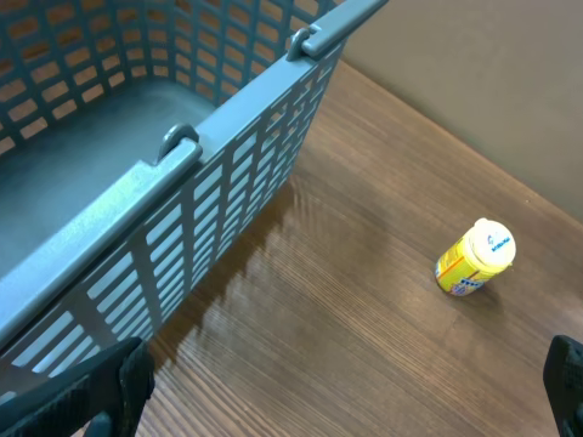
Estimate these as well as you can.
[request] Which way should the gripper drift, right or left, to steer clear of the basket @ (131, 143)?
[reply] Right.
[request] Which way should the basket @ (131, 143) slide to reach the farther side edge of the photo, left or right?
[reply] Right.
